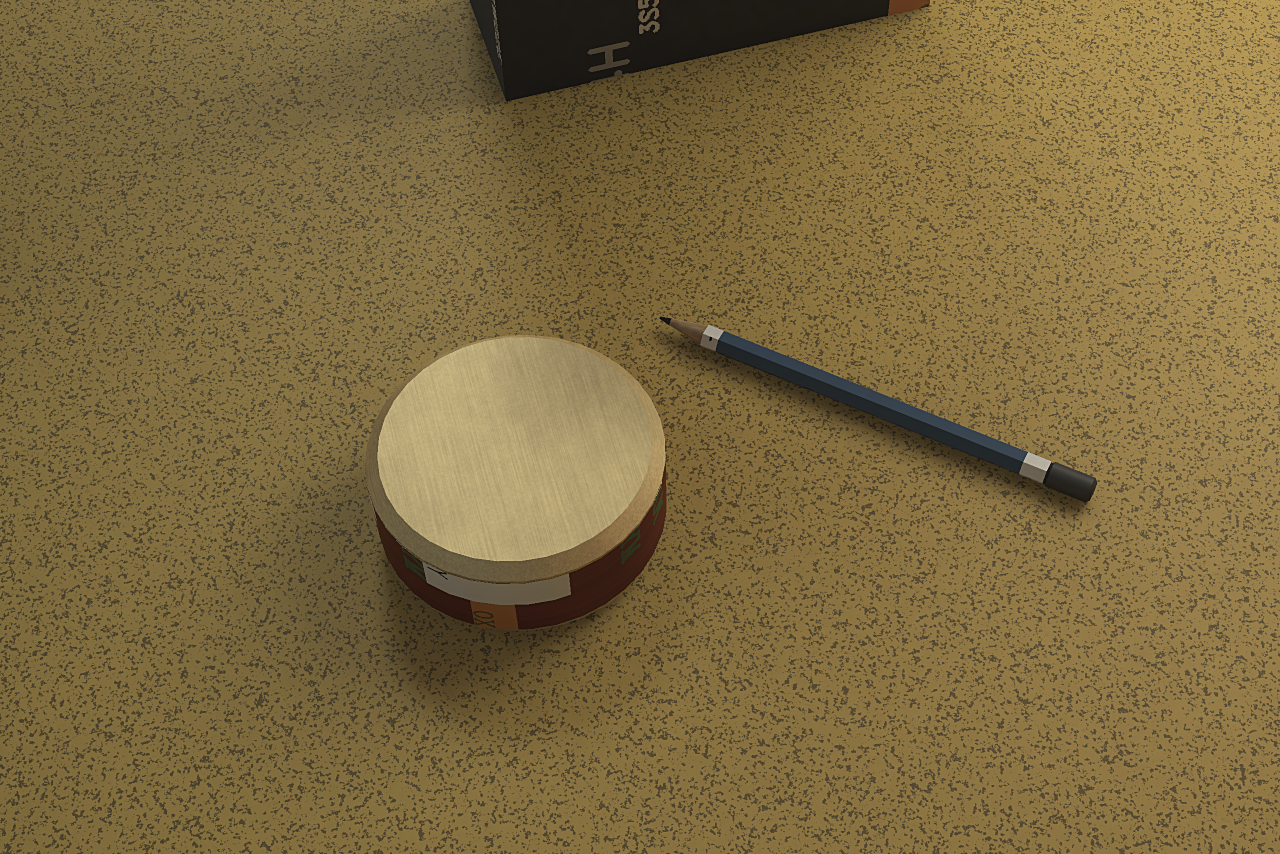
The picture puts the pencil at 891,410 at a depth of 22 inches.
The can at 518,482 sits 20 inches from the camera.
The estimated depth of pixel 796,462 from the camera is 22 inches.
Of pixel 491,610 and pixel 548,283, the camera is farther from pixel 548,283.
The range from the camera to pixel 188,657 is 20 inches.
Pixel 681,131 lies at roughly 25 inches from the camera.
